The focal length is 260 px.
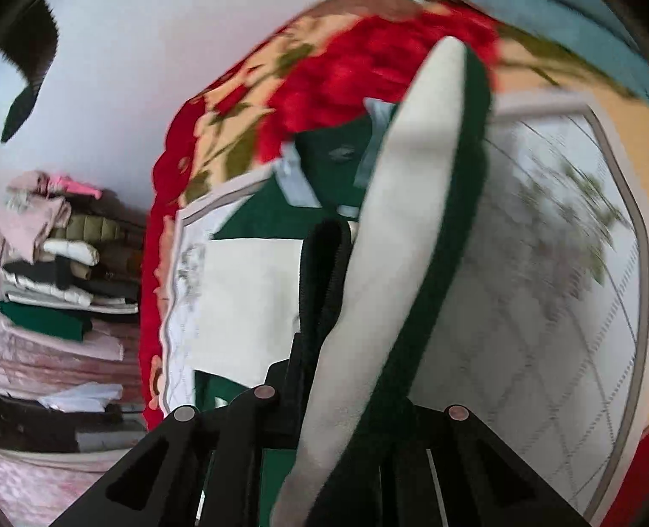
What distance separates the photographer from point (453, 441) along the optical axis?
0.05 metres

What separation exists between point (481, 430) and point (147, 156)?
138.2 cm

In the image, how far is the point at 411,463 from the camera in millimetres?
47

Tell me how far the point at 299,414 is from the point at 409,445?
33 mm

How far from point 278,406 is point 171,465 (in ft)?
0.13

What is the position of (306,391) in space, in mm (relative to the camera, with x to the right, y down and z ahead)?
(-6, 40, 74)

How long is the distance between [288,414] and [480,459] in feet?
0.18

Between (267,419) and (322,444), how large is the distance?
0.02 m

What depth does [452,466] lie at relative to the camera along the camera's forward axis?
46mm

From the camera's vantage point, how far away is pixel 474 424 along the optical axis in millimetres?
55

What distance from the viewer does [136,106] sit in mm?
683

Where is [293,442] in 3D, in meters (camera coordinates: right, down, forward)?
(-0.009, 0.050, 0.061)

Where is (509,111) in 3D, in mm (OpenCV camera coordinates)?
(192, -161, 185)

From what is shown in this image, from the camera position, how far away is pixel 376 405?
6.2 centimetres

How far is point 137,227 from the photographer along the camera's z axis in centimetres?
144.9

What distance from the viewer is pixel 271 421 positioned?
6.4 centimetres

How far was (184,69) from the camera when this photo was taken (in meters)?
0.63
